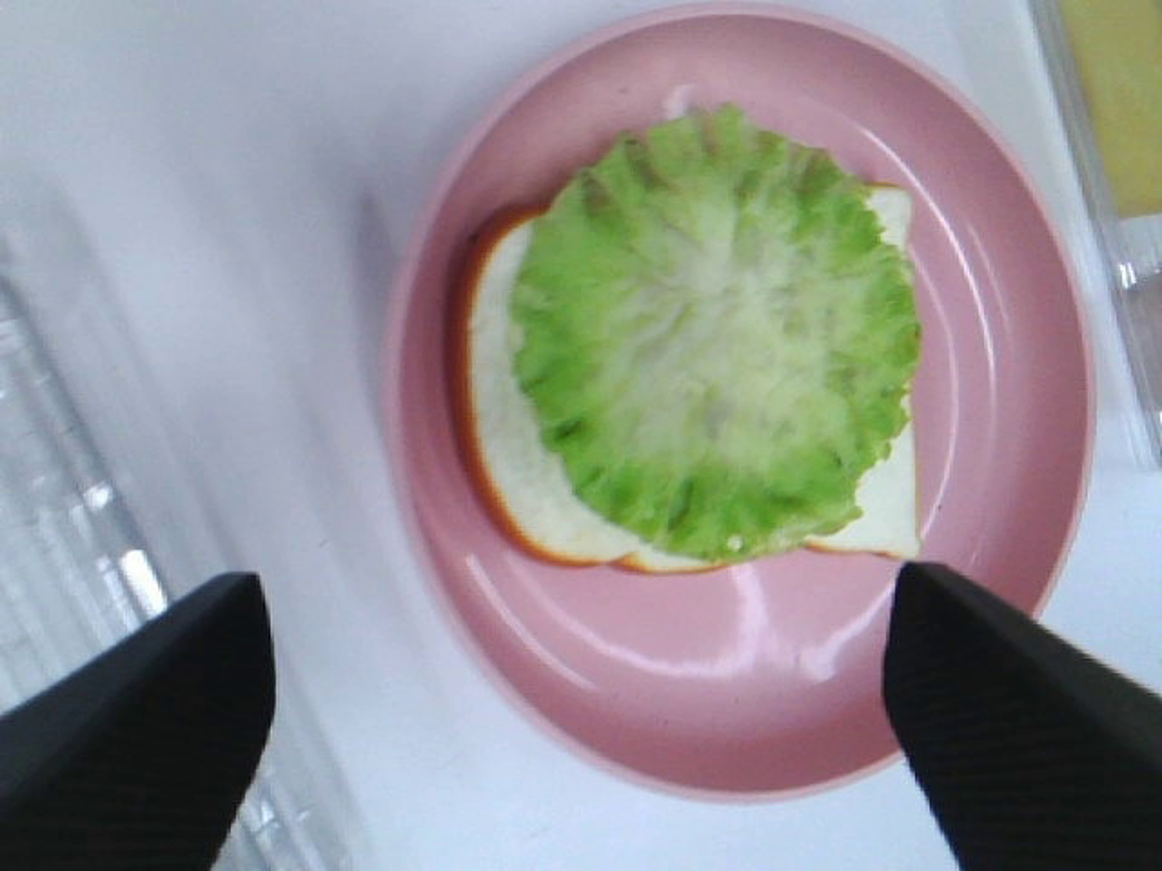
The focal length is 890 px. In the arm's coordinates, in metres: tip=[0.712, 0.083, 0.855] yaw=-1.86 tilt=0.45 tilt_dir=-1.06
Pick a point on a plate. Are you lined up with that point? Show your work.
Plate: pixel (728, 681)
Spot straight below the gripper: (433, 506)
Offset right in the image ≈ 0.090 m
Offset up in the image ≈ -0.057 m
Image right, in the arm's axes = (cos(yaw), sin(yaw)) = (cos(-1.86), sin(-1.86)) = (-0.285, -0.958)
Image up, in the arm's axes = (-sin(yaw), cos(yaw)) = (0.958, -0.285)
Move = offset right · image right + offset up · image up = 0.090 · (-0.285, -0.958) + (-0.057) · (0.958, -0.285) = (-0.080, -0.070) m
Goal = tip + move = (0.712, 0.083) + (-0.080, -0.070) = (0.632, 0.013) m
Distance to move = √((-0.080)² + (-0.070)²) = 0.106 m
Lined up (within 0.02 m)? 0.106 ≥ 0.02, so no
